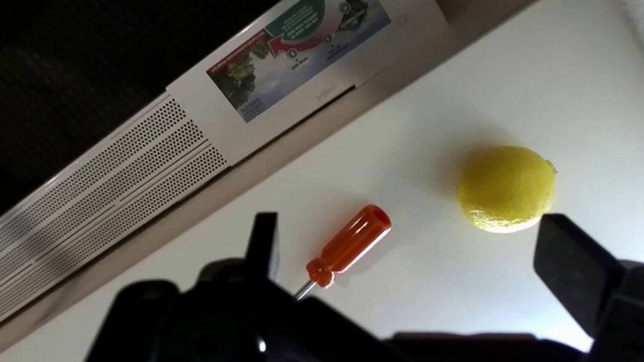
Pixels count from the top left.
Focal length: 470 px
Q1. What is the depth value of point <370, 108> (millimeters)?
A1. 389

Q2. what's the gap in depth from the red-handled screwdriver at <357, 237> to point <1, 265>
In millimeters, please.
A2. 240

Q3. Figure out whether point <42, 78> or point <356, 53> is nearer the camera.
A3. point <356, 53>

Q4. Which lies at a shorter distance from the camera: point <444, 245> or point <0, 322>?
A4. point <444, 245>

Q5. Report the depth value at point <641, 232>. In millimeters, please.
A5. 429

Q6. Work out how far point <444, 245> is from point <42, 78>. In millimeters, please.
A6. 1109

